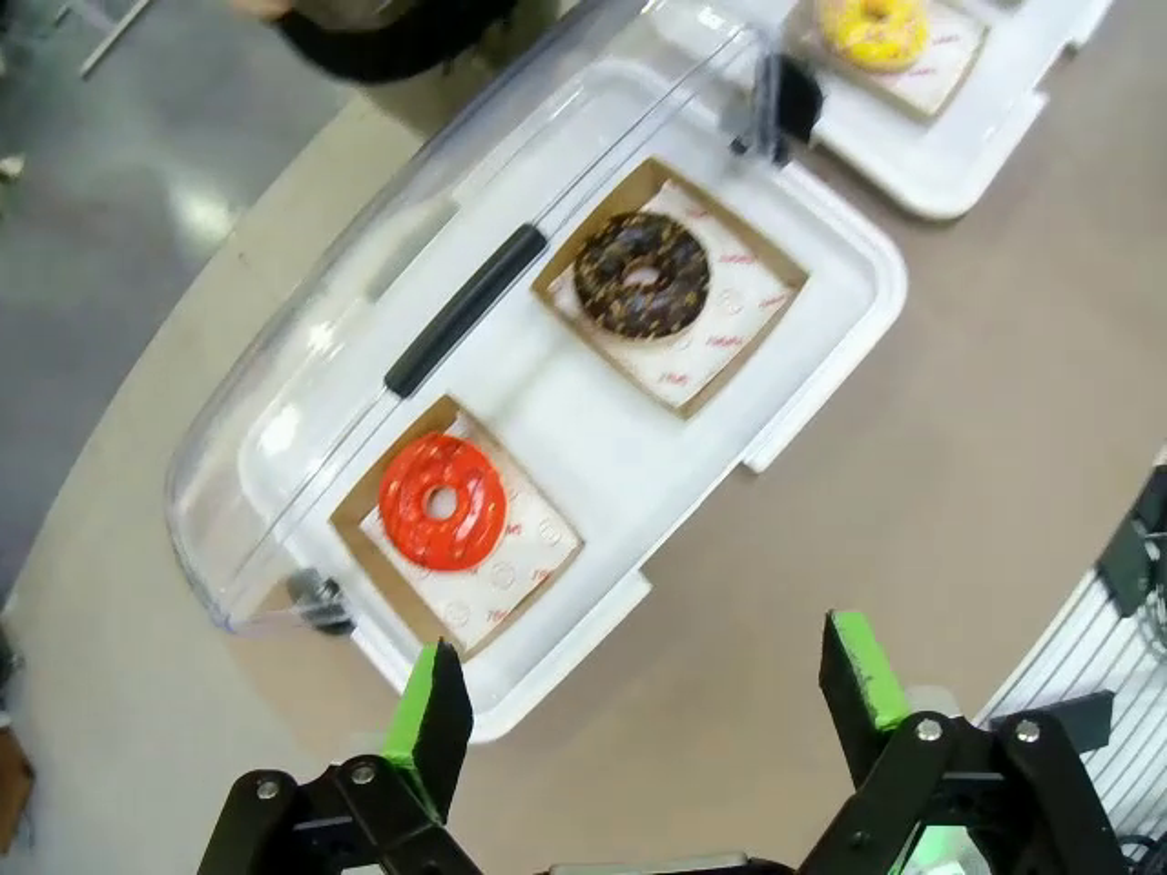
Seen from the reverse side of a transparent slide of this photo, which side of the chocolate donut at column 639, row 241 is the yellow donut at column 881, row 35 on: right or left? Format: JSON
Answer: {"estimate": "left"}
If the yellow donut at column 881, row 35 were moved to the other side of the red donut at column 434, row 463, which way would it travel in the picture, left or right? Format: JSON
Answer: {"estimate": "left"}
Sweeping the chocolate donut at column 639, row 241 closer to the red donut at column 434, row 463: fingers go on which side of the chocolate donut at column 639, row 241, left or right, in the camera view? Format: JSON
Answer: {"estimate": "right"}
